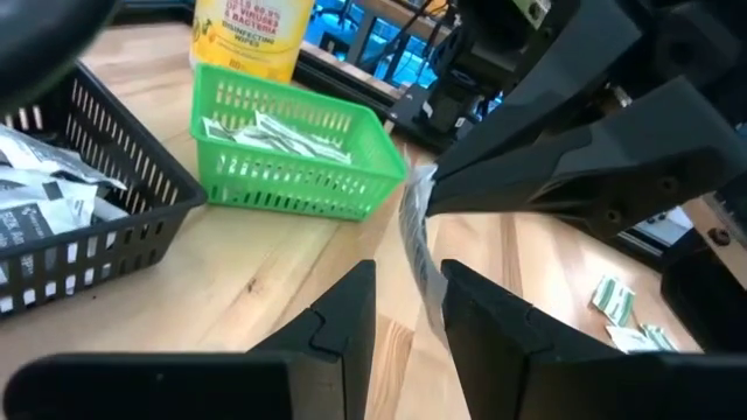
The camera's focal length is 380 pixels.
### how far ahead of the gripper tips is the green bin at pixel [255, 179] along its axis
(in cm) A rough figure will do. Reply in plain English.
Projected onto the approach axis, the distance from the fingertips to the green bin at pixel [255, 179] comes to 15cm.

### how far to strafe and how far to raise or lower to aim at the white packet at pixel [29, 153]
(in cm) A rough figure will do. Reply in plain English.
The sideways and vertical offset from the gripper's axis to the white packet at pixel [29, 153] is 18cm to the left and 2cm up.

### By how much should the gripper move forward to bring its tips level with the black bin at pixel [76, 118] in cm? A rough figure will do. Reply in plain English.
In the gripper's forward direction, the gap from the tips to the black bin at pixel [76, 118] measures 14cm.

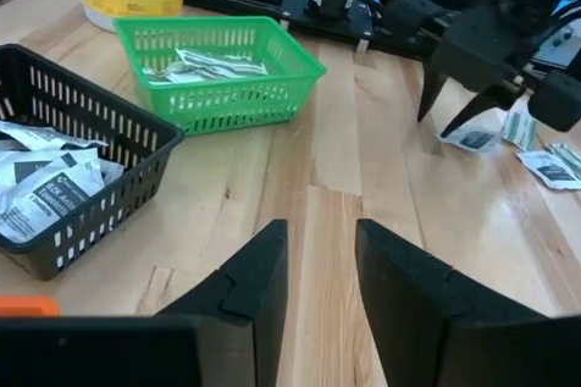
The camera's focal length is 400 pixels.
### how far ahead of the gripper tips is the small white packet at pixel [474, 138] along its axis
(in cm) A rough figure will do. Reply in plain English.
Projected onto the approach axis, the distance from the fingertips to the small white packet at pixel [474, 138] comes to 31cm.

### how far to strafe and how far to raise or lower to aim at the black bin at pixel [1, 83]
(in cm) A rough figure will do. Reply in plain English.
The sideways and vertical offset from the gripper's axis to the black bin at pixel [1, 83] is 22cm to the left and 2cm up.

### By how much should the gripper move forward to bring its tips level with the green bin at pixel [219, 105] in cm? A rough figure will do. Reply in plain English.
In the gripper's forward direction, the gap from the tips to the green bin at pixel [219, 105] measures 22cm.

